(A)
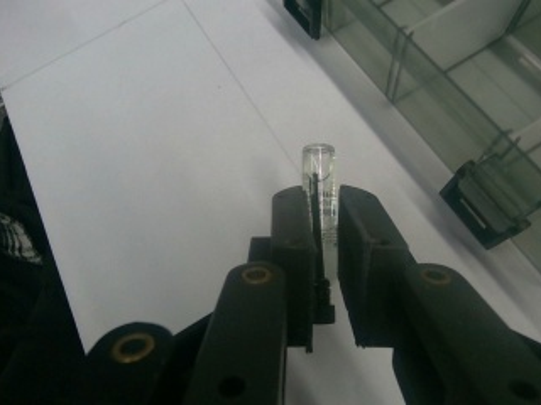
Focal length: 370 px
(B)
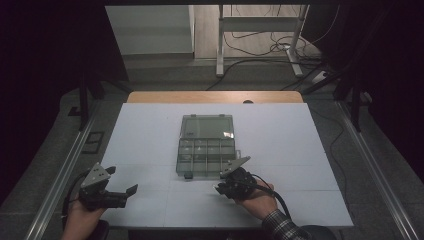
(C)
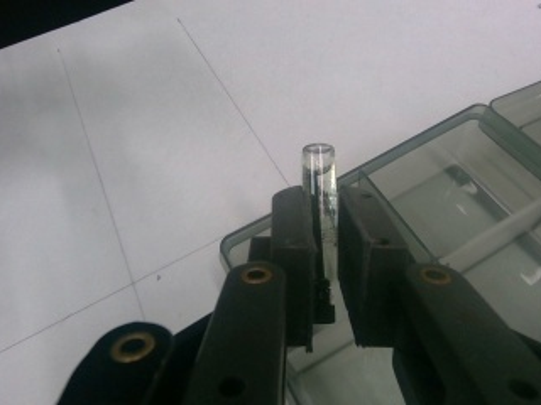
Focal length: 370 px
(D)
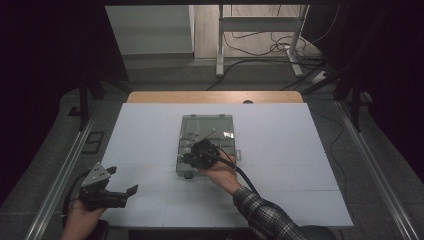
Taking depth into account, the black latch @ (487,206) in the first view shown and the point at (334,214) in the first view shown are 5.6 cm apart.
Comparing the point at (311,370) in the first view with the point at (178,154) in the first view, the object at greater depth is the point at (178,154) in the first view.
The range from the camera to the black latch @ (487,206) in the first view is 11.3 cm.
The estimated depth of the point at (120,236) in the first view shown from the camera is 15.9 cm.
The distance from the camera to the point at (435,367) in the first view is 5.4 cm.
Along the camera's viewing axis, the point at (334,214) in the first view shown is 9.5 cm out.
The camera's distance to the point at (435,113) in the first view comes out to 12.5 cm.
